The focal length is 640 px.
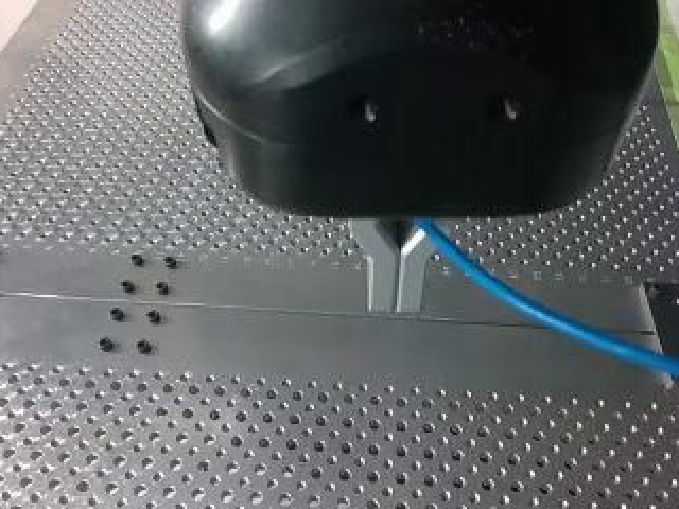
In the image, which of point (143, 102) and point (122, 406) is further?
point (143, 102)

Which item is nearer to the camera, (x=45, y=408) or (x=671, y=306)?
(x=45, y=408)

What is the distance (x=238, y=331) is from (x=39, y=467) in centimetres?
17.2

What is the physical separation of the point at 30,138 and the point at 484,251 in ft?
1.59

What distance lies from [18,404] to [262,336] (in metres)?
0.19

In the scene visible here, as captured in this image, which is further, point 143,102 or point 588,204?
point 143,102

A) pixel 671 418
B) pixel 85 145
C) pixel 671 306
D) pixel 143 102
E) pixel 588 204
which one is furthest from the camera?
pixel 143 102

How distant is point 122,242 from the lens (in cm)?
59.4

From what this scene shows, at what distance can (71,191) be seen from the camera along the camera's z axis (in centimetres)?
63.8

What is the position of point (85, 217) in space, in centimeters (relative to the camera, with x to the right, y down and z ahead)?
(-24.0, -3.5, 61.7)

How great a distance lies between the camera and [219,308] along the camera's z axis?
1.789ft

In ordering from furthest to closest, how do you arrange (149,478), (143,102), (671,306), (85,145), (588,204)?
1. (143,102)
2. (85,145)
3. (588,204)
4. (671,306)
5. (149,478)

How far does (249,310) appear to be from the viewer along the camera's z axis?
0.54 metres

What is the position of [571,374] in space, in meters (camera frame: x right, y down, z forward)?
(0.183, 0.094, 0.504)

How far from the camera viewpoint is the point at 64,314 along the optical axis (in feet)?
1.77

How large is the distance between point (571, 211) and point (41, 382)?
0.49m

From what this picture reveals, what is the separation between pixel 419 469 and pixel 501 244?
0.772ft

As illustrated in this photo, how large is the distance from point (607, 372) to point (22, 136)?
2.030ft

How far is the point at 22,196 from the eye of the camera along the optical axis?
2.081 ft

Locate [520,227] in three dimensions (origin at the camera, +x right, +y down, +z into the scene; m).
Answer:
(0.172, -0.025, 0.610)

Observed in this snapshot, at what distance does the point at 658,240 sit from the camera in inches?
23.61

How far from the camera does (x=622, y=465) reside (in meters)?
0.46

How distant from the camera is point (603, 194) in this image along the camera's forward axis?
0.64 metres
